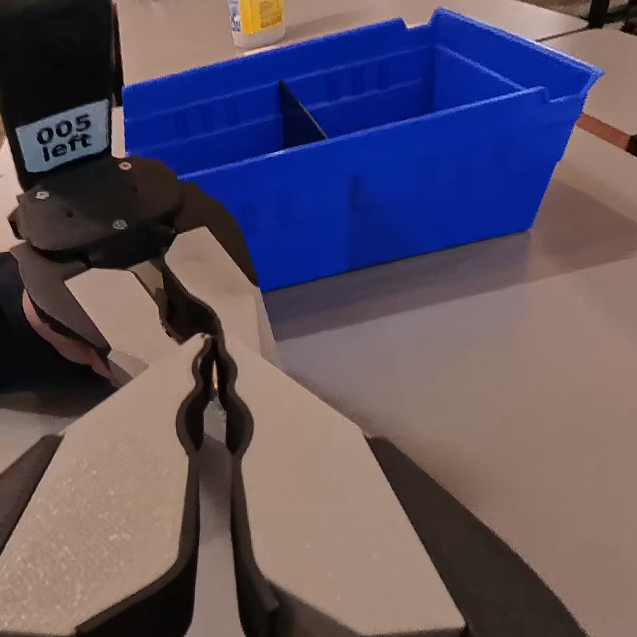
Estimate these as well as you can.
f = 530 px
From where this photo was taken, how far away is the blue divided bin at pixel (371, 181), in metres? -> 0.351 m
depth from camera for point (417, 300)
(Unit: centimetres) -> 37.3 cm
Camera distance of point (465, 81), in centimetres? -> 48.7 cm
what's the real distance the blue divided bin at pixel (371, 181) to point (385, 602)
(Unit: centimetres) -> 30.9 cm
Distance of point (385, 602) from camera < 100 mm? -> yes
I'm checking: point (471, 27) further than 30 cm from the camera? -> yes
